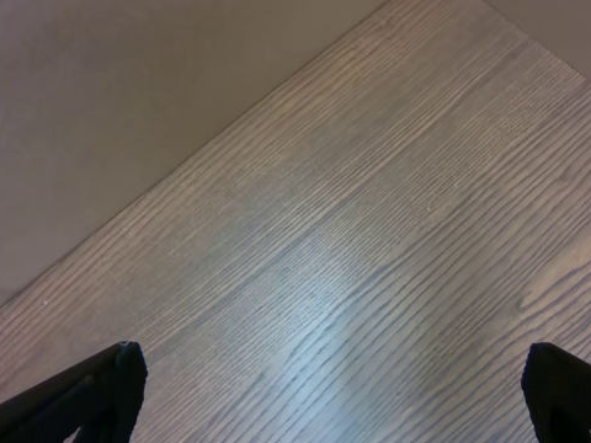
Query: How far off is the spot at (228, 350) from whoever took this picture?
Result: It's about 43.1 centimetres away.
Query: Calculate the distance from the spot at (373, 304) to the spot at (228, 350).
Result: ~16.2 centimetres
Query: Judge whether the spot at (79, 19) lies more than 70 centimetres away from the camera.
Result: No.
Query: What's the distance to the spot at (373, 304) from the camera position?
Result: The spot at (373, 304) sits about 41.7 centimetres away.
